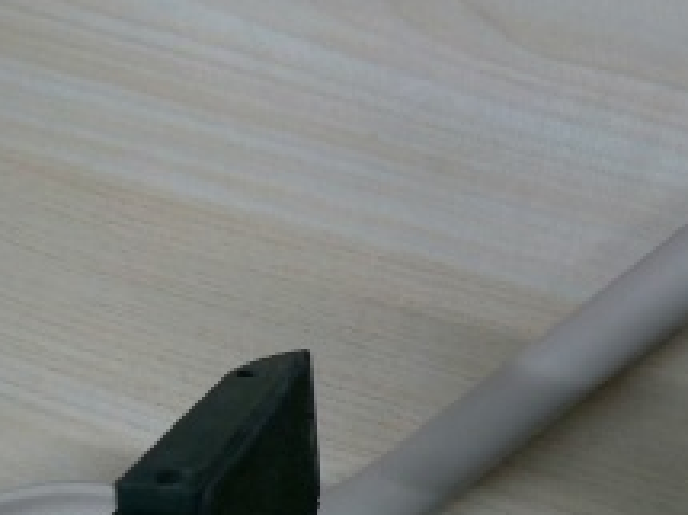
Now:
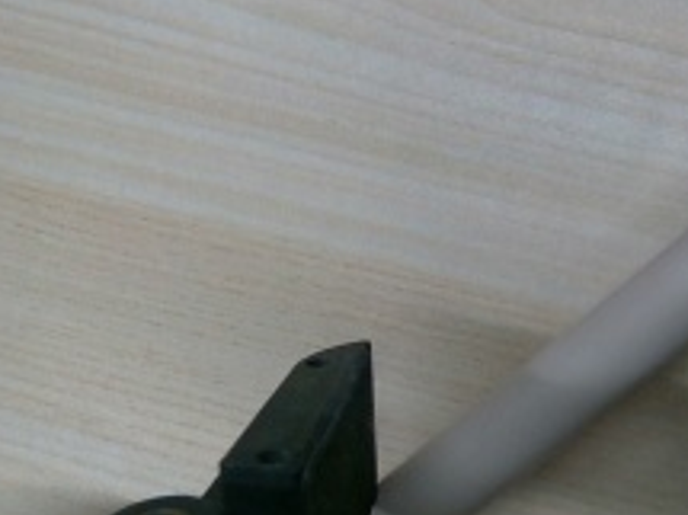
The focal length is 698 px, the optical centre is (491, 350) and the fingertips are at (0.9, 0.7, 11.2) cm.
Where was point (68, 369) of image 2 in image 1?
[128, 342]
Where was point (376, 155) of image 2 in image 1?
[409, 164]
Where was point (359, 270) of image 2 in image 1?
[391, 263]
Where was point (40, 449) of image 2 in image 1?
[100, 412]
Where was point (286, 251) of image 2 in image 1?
[326, 244]
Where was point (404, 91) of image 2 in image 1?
[436, 111]
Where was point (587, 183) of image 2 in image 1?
[592, 194]
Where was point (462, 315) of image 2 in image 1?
[480, 304]
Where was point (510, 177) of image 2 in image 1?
[525, 187]
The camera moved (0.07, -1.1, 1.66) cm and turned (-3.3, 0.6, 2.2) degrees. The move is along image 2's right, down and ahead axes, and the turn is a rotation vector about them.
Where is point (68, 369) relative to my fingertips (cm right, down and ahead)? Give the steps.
Match in image 1: (128, 342)
Lens distortion: small
Corrected for the turn = (128, 342) rotated by (3.3, -0.6, -2.2) degrees = (117, 316)
Disparity in y = 316 - 369 = -53 px
Pixels from centre = 316 - 350 = -34 px
Depth = (focal length * move down - pixels from centre * move ahead) / disparity = (698 * (-1.1) - (-34) * 1.66) / (-53) = (-767.8 - (-56.44)) / (-53) = -711.36 / (-53) = 13.4 cm
Right of the camera = (x - centre x) * depth / focal length = (68 - 491) * 13.4 / 698 = -8.1 cm
Down from the camera = (y - centre y) * depth / focal length = (369 - 350) * 13.4 / 698 = 0.4 cm
From the fingertips = (right, down, depth) - fingertips = (-8.1, 0.4, 13.4) - (0.9, 0.7, 11.2) = (-9.0, -0.3, 2.2) cm
Between the fingers? no
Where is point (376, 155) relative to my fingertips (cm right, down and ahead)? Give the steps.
Match in image 1: (409, 164)
Lens distortion: small
Corrected for the turn = (409, 164) rotated by (3.3, -0.6, -2.2) degrees = (392, 123)
Disparity in y = 123 - 155 = -32 px
Pixels from centre = 123 - 350 = -227 px
Depth = (focal length * move down - pixels from centre * move ahead) / disparity = (698 * (-1.1) - (-227) * 1.66) / (-32) = (-767.8 - (-376.82)) / (-32) = -390.98 / (-32) = 12.2 cm
Right of the camera = (x - centre x) * depth / focal length = (376 - 491) * 12.2 / 698 = -2.0 cm
Down from the camera = (y - centre y) * depth / focal length = (155 - 350) * 12.2 / 698 = -3.4 cm
From the fingertips = (right, down, depth) - fingertips = (-2.0, -3.4, 12.2) - (0.9, 0.7, 11.2) = (-2.9, -4.1, 1.0) cm
Between the fingers? no
